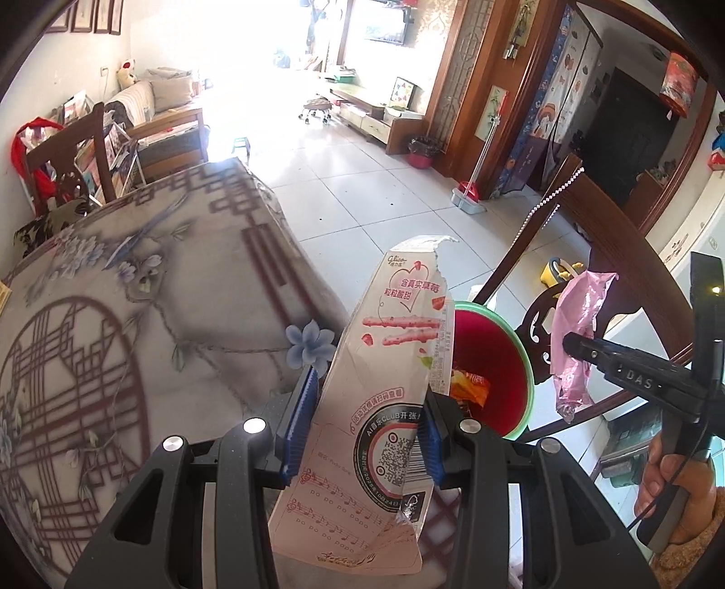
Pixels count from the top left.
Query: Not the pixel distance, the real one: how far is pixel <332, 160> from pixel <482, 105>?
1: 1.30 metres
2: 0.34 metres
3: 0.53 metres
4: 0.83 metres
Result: 1
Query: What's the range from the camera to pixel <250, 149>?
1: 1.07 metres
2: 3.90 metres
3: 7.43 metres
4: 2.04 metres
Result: 4
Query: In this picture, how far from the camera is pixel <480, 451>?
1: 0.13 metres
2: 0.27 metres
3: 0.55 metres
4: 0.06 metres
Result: 4
